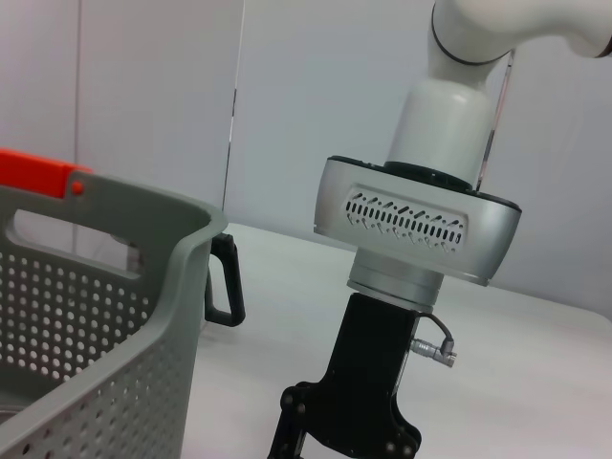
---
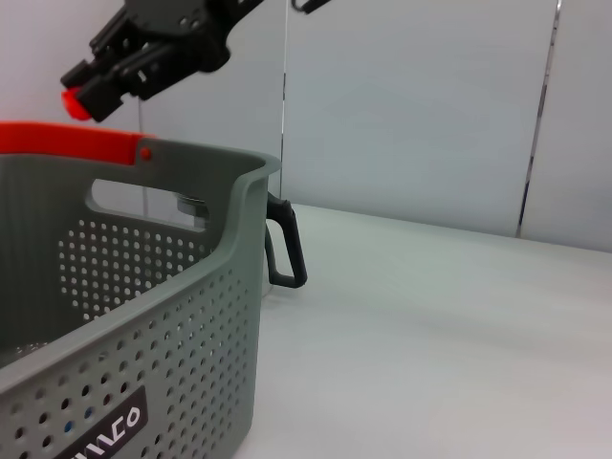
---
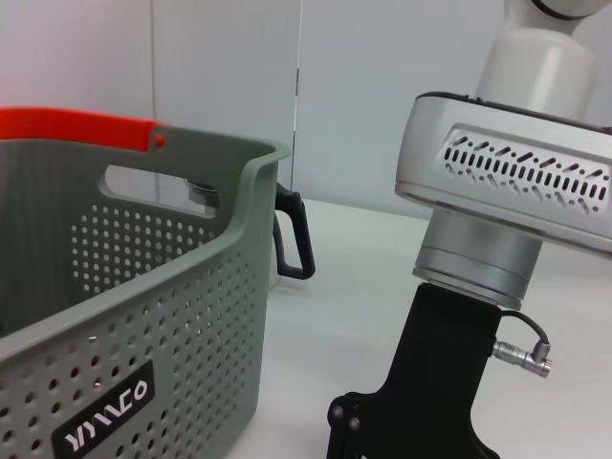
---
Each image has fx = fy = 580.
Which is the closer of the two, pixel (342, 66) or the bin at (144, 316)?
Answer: bin at (144, 316)
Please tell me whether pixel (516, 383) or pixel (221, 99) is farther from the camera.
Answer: pixel (221, 99)
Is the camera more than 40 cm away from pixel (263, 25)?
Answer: yep
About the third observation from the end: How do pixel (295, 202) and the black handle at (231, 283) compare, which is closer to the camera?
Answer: black handle at (231, 283)
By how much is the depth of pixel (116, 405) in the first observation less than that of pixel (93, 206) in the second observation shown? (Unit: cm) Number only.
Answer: 18.5
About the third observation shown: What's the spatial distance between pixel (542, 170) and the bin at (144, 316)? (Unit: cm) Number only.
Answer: 17.7
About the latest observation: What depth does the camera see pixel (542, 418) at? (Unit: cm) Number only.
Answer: 43.1
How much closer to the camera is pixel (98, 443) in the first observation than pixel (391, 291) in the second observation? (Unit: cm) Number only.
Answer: 37.7
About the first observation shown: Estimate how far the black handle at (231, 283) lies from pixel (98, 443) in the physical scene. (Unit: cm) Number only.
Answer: 31.9
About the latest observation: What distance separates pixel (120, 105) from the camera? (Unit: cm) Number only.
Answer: 56.8
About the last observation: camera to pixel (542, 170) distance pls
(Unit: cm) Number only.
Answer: 23.5
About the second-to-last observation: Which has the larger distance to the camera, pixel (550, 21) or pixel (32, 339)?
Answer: pixel (550, 21)
